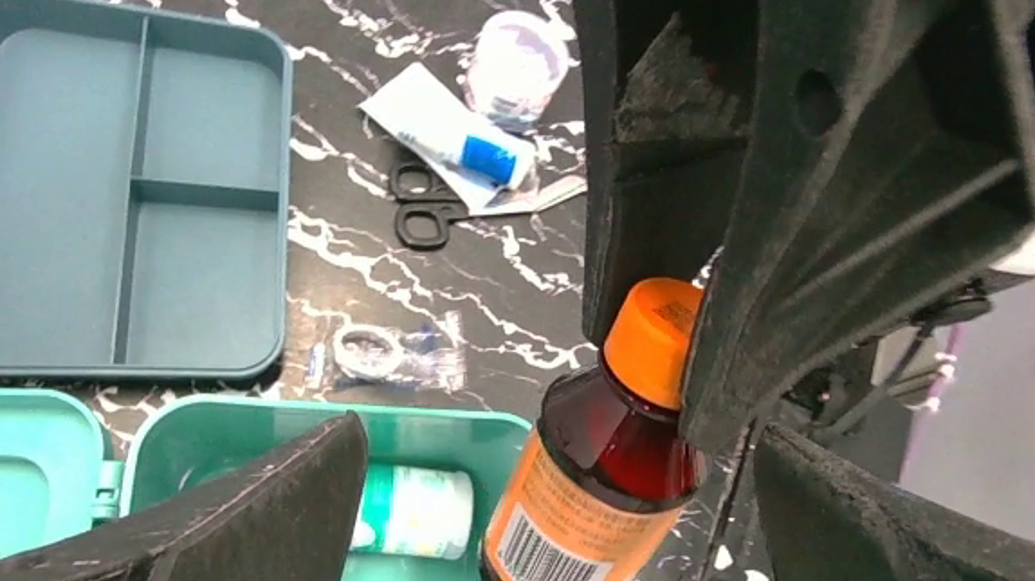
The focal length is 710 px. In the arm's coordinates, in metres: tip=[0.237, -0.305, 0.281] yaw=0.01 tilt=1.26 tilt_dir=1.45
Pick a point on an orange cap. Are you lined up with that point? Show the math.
Orange cap: pixel (646, 343)
Spot straight below the gripper: (509, 465)
Gap right in the picture ~ 0.014 m
Gap up in the picture ~ 0.018 m
Picture right, in the arm's axes = (cos(yaw), sin(yaw)) = (cos(0.01), sin(0.01)) = (1.000, 0.010)
Picture up, in the arm's axes = (-sin(yaw), cos(yaw)) = (-0.010, 1.000)
Move = gap right * picture right + gap up * picture up = 0.014 * (1.000, 0.010) + 0.018 * (-0.010, 1.000) = (0.014, 0.018) m
New position = tip + move = (0.237, -0.305) + (0.014, 0.018) = (0.251, -0.287) m
Distance to move = sqrt(0.014**2 + 0.018**2) = 0.023 m
Lined up (within 0.02 m)? 0.023 >= 0.02, so no
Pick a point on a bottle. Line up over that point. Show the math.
Bottle: pixel (603, 482)
Spot straight below the gripper: (509, 465)
Gap right in the picture ~ 0.014 m
Gap up in the picture ~ -0.007 m
Picture right, in the arm's axes = (cos(yaw), sin(yaw)) = (cos(0.01), sin(0.01)) = (1.000, 0.010)
Picture up, in the arm's axes = (-sin(yaw), cos(yaw)) = (-0.010, 1.000)
Move = gap right * picture right + gap up * picture up = 0.014 * (1.000, 0.010) + (-0.007) * (-0.010, 1.000) = (0.014, -0.007) m
New position = tip + move = (0.237, -0.305) + (0.014, -0.007) = (0.251, -0.312) m
Distance to move = sqrt(0.014**2 + (-0.007)**2) = 0.016 m
Lined up to begin with (within 0.02 m)? 0.016 < 0.02, so yes
